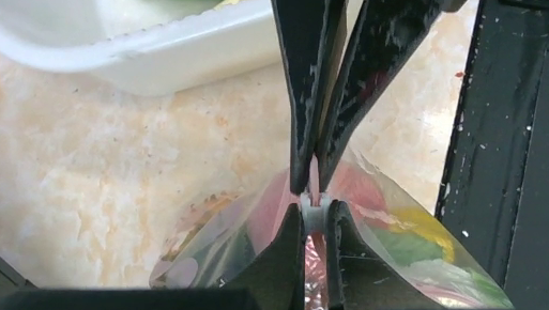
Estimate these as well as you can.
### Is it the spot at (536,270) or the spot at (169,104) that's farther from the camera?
spot at (169,104)

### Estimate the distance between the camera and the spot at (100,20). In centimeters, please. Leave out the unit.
47.9

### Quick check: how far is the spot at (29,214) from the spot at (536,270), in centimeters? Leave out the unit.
45.4

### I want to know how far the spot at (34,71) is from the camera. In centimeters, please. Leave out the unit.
48.6

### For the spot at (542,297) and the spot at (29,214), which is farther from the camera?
spot at (29,214)

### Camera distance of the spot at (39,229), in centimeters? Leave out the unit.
44.9

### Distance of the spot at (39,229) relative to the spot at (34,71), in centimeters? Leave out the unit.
15.9

